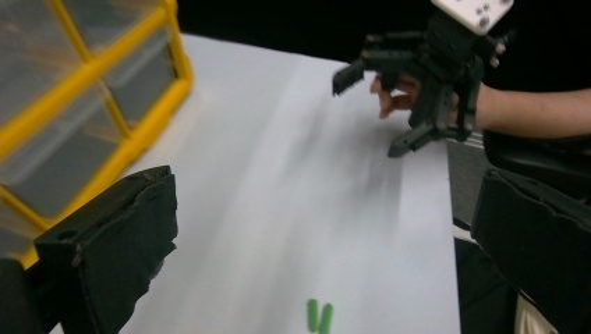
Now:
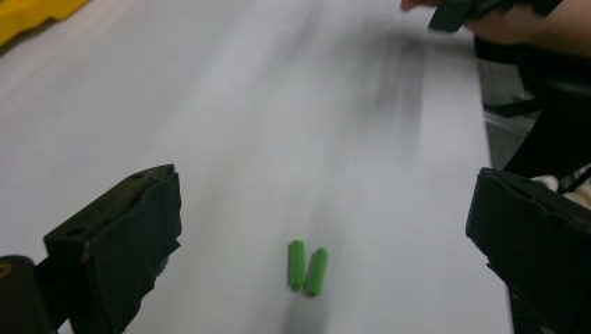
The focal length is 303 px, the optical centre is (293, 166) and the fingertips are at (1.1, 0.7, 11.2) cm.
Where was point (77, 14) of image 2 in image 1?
[159, 142]
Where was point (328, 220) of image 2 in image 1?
[327, 276]
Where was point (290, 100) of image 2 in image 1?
[304, 190]
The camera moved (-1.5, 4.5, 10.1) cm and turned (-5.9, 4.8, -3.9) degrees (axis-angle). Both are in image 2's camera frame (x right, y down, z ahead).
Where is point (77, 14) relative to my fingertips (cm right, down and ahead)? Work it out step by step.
Match in image 1: (159, 142)
Lens distortion: small
With the camera's turn undone = (159, 142) rotated by (5.9, -4.8, 3.9) degrees = (128, 98)
Disparity in y = 98 - 14 = 84 px
Pixels from centre = 98 - 166 = -68 px
Depth = (focal length × move down - pixels from centre × move ahead) / disparity = (303 × 4.5 - (-68) × 10.1) / 84 = (1363.5 - (-686.8)) / 84 = 2050.3 / 84 = 24.4 cm
Right of the camera ≈ -17.7 cm
Down from the camera ≈ -12.4 cm
Offset = (right, down, depth) - fingertips = (-17.7, -12.4, 24.4) - (1.1, 0.7, 11.2) = (-18.8, -13.1, 13.2) cm
Between the fingers? no
